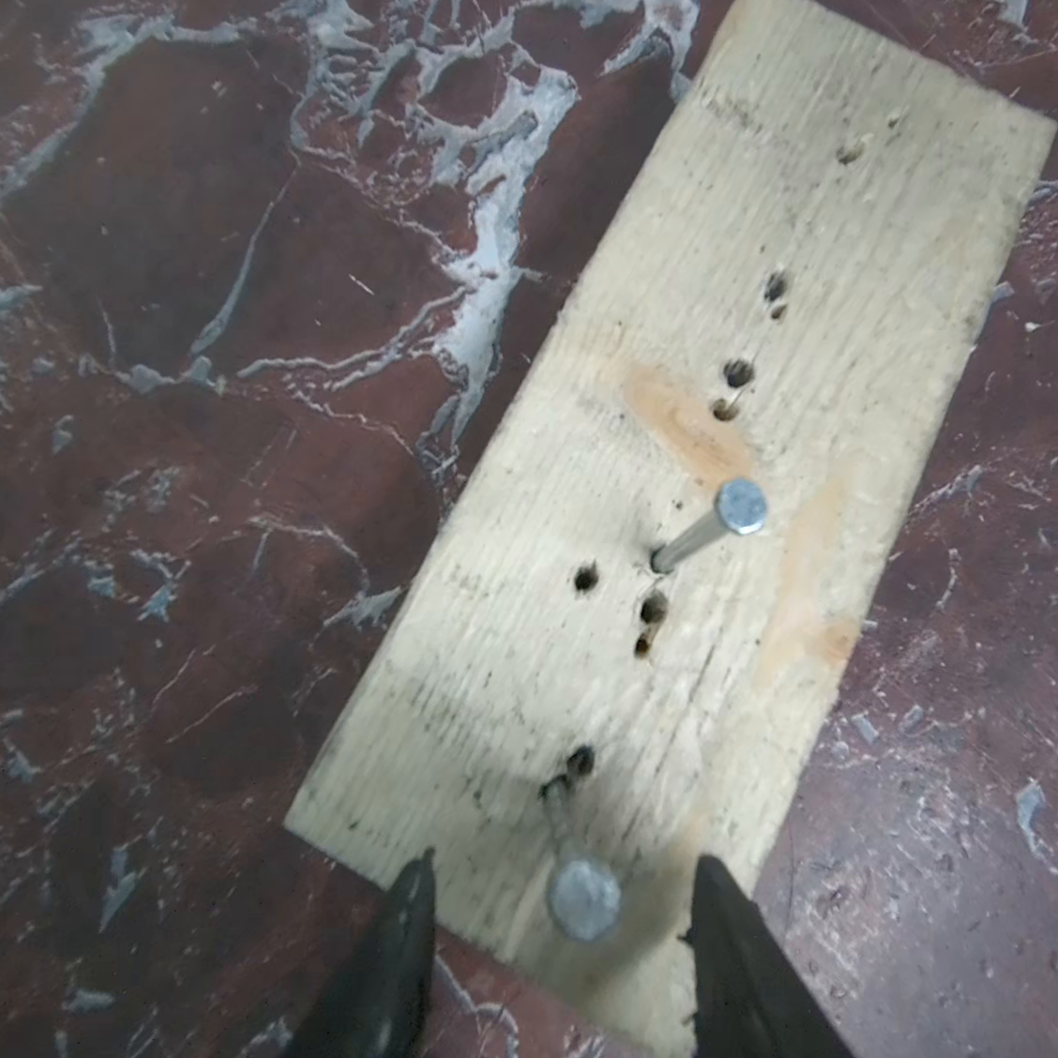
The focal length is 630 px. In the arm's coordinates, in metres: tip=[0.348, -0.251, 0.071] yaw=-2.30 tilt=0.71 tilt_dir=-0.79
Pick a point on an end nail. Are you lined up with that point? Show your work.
End nail: at (584, 900)
Going straight down, the gripper lands at: (561, 883)
Error right in the picture ≈ 0.001 m
Error up in the picture ≈ 0.005 m (measured in the arm's xy plane; from this camera angle, the point appears below the landing spot)
Picture right, in the arm's axes = (cos(yaw), sin(yaw)) = (cos(-2.30), sin(-2.30)) = (-0.666, -0.746)
Picture up, in the arm's axes = (-sin(yaw), cos(yaw)) = (0.746, -0.666)
Move = error right × picture right + error up × picture up = 0.001 × (-0.666, -0.746) + 0.005 × (0.746, -0.666) = (0.003, -0.004) m
New position = tip + move = (0.348, -0.251) + (0.003, -0.004) = (0.351, -0.255) m
Length of the move = √(0.003² + (-0.004)²) = 0.005 m
Lined up (within 0.02 m)? 0.005 < 0.02, so yes
